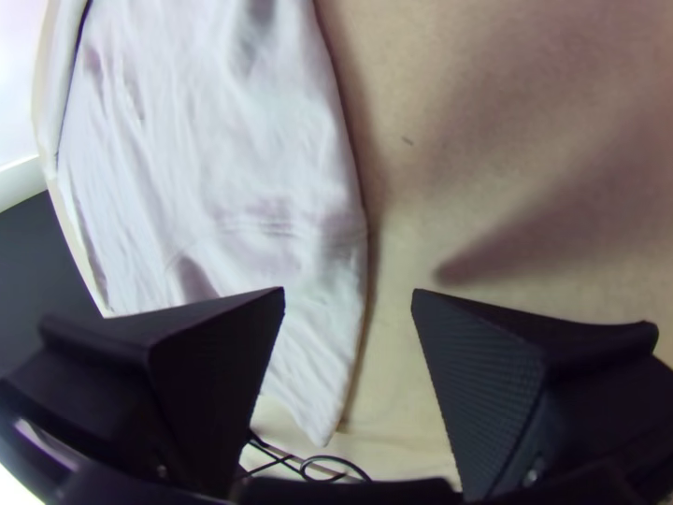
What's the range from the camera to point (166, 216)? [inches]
Looks like 7.9 inches.
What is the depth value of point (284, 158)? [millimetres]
Somewhere near 124 millimetres.
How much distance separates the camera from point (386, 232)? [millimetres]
I'd say 117 millimetres.
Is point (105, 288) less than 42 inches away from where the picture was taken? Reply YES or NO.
YES.
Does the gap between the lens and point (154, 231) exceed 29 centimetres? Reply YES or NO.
NO.
